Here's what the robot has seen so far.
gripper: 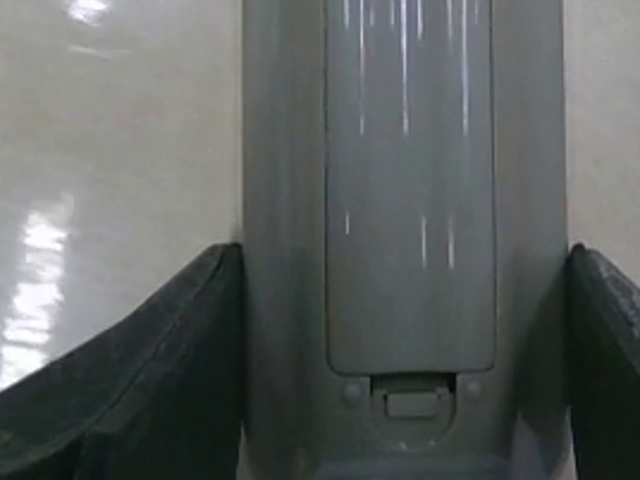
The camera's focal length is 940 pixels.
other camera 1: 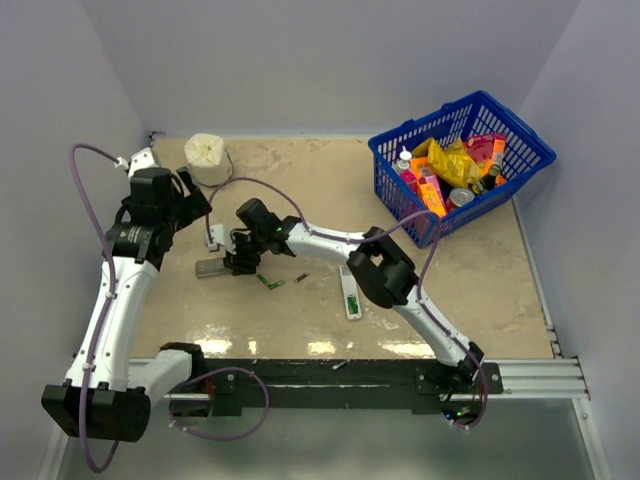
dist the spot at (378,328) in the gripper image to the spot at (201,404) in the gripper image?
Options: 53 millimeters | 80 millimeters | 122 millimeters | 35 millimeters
35 millimeters
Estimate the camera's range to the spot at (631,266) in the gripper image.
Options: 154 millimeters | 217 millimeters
154 millimeters
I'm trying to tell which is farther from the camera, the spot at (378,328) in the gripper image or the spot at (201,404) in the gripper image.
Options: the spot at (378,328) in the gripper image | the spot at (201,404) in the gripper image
the spot at (378,328) in the gripper image
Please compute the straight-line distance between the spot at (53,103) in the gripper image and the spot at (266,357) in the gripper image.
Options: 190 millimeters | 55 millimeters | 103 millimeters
55 millimeters
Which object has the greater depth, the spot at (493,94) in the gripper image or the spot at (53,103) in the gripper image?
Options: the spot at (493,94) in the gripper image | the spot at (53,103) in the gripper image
the spot at (53,103) in the gripper image
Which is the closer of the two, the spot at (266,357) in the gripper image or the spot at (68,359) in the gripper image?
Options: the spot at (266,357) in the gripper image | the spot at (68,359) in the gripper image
the spot at (68,359) in the gripper image
